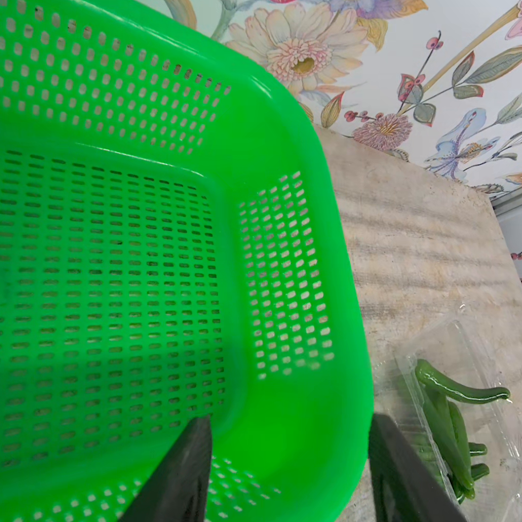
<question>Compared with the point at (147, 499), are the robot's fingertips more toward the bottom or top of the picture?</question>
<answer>Top</answer>
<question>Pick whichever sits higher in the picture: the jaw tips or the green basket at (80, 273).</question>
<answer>The green basket at (80, 273)</answer>
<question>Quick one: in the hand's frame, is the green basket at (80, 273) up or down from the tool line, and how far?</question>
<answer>2.6 cm down</answer>
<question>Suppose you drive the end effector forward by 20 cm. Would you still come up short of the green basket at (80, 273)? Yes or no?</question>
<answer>No</answer>
